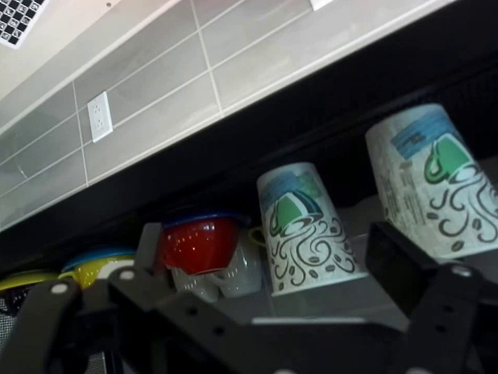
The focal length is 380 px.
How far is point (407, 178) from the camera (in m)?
0.280
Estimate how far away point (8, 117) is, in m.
1.119
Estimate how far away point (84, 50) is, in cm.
97.6
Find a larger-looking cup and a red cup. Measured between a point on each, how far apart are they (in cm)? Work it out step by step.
Larger-looking cup: pixel (442, 181), depth ~ 26.6 cm
Red cup: pixel (200, 243), depth ~ 41.2 cm
Gap across the image ~ 17.9 cm
Depth gap = 41.2 - 26.6 = 14.6 cm
Straight-line distance = sqrt(gap across the image**2 + depth gap**2) = sqrt(17.9**2 + 14.6**2) = 23.1 cm
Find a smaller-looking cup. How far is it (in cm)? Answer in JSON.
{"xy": [308, 229], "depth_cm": 32.6}
